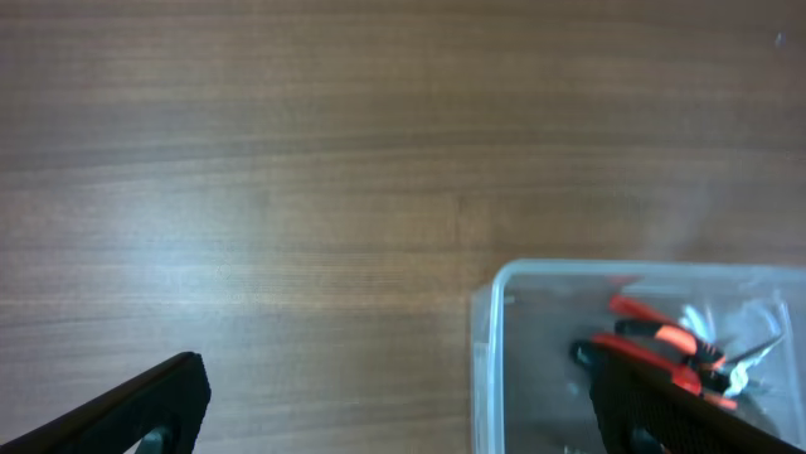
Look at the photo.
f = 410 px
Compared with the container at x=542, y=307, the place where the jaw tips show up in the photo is lower.
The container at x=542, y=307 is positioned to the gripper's right.
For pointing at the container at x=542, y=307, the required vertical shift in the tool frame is down.
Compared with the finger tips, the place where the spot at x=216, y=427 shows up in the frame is lower.
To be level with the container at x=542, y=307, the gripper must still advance 21.0 cm.
